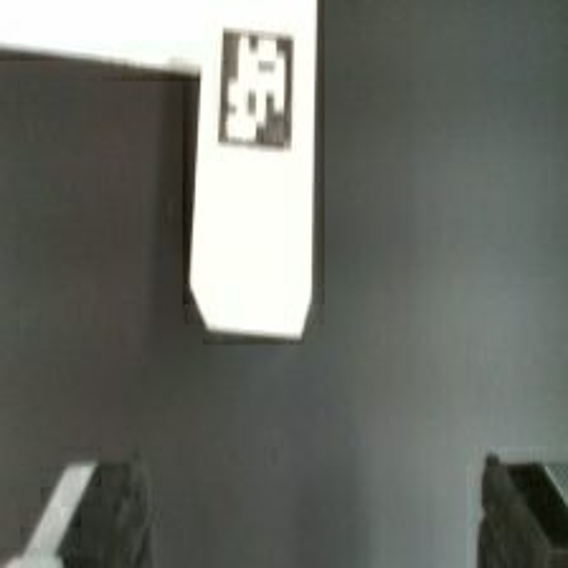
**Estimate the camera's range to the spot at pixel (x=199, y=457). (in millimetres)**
121mm

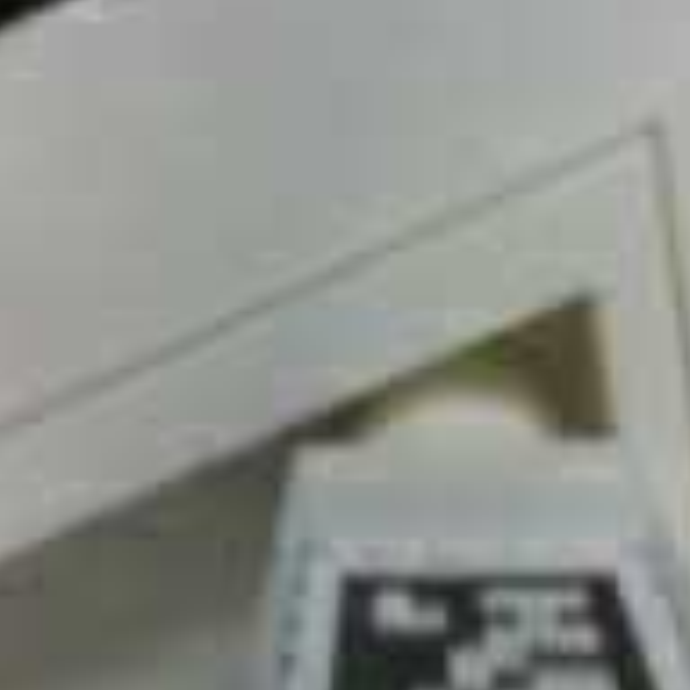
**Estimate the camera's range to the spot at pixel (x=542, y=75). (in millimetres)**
106mm

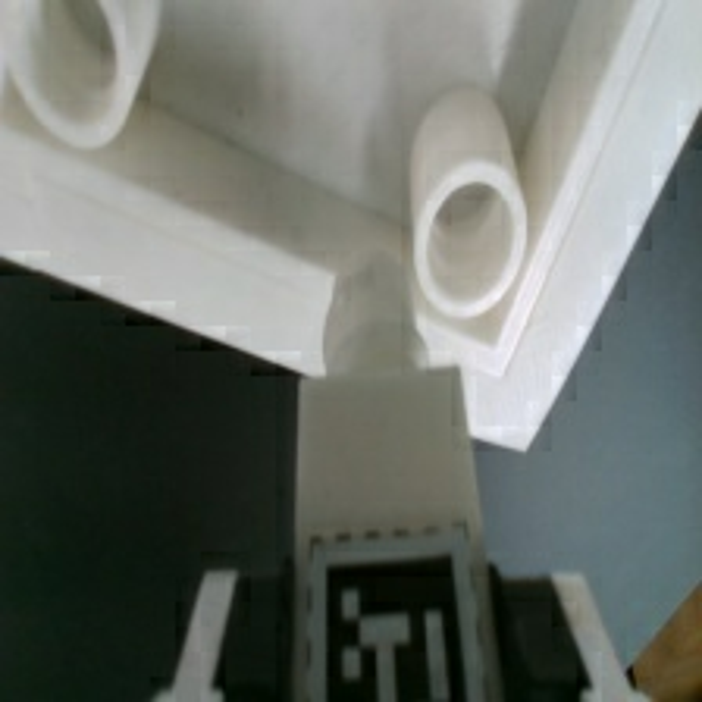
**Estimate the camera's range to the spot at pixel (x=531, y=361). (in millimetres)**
167mm

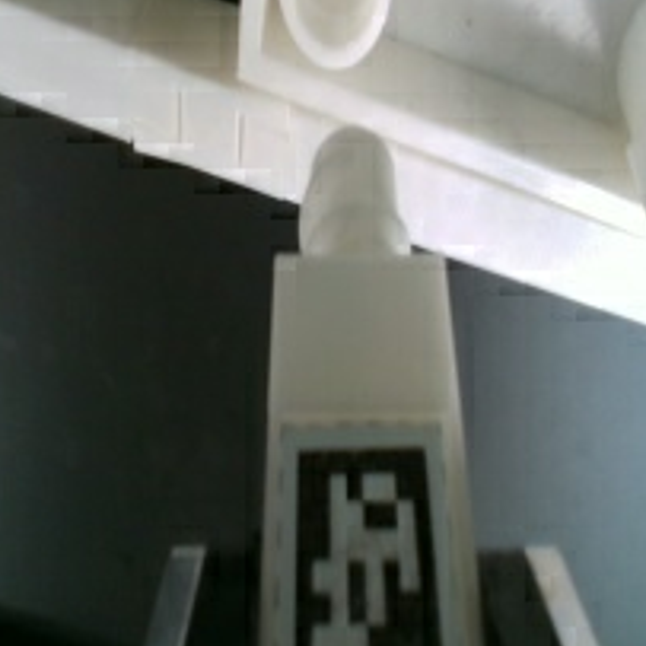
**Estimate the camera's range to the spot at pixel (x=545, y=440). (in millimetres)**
261mm

